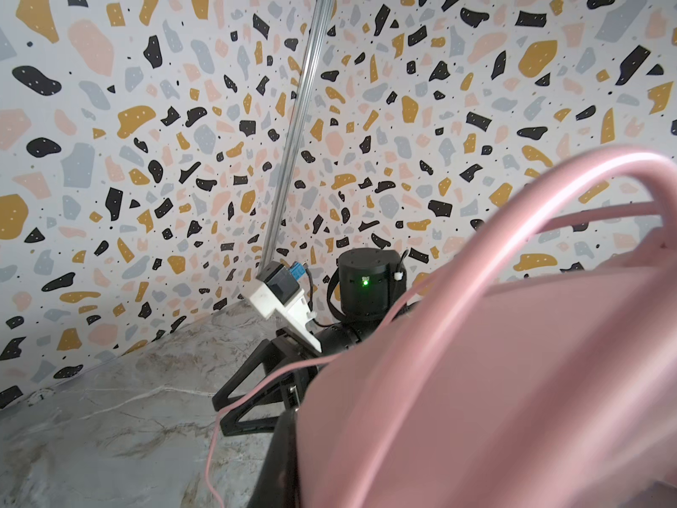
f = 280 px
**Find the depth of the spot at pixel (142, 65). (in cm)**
approximately 45.8 cm

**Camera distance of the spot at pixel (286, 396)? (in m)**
approximately 0.258 m

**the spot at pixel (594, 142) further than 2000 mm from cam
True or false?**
false

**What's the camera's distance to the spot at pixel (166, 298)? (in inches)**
approximately 26.6 in

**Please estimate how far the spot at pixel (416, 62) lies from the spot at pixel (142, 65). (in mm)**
approximately 590 mm

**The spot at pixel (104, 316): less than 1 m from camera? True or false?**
true

